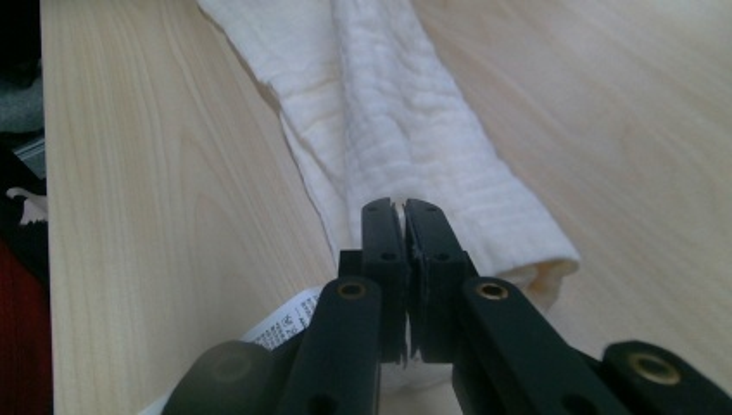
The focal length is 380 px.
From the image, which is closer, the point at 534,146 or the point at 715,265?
the point at 715,265

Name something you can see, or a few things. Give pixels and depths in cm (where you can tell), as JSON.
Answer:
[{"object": "label", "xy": [287, 322], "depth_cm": 13.4}, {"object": "rolled towel", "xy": [389, 113]}]

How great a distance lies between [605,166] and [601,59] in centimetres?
6.7

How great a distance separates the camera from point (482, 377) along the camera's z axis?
6.3cm

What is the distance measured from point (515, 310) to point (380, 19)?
0.17 metres

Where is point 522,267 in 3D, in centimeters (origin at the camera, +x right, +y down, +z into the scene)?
(3.9, 1.5, 9.3)

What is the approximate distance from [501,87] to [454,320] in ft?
0.47

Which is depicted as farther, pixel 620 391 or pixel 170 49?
pixel 170 49

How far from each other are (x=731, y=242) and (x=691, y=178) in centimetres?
2.8

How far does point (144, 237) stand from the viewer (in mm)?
163

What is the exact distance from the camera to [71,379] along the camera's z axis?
13.5cm

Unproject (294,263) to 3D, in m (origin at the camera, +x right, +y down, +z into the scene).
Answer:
(-0.028, 0.022, 0.148)

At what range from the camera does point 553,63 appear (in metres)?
0.19

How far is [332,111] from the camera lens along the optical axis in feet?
0.60

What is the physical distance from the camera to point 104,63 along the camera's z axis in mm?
237

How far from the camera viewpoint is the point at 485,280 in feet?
0.23

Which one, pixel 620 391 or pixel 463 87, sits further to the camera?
pixel 463 87

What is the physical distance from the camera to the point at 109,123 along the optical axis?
0.20 metres
